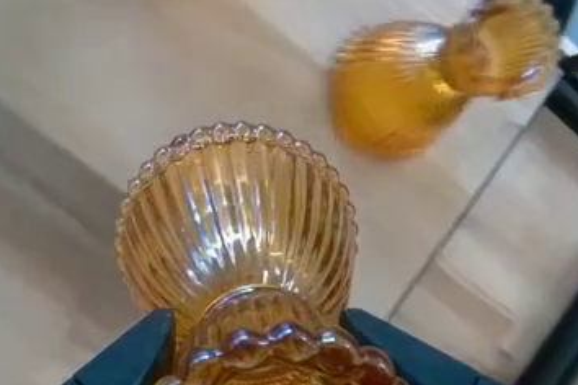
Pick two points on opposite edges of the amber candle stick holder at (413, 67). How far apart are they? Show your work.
Actual span ≈ 9.9 cm
Edges: (331, 109), (557, 43)
Apparent span = √((557 - 331)² + (109 - 43)²) = 235 px
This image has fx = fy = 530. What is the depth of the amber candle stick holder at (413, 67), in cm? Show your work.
Depth = focal length × actual span / apparent span = 530 × 9.9 / 235 = 22.3 cm
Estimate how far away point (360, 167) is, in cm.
27.3
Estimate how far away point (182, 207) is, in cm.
12.6
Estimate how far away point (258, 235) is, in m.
0.119
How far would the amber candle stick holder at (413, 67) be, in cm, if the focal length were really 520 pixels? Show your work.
Depth = focal length × actual span / apparent span = 520 × 9.9 / 235 = 21.9 cm
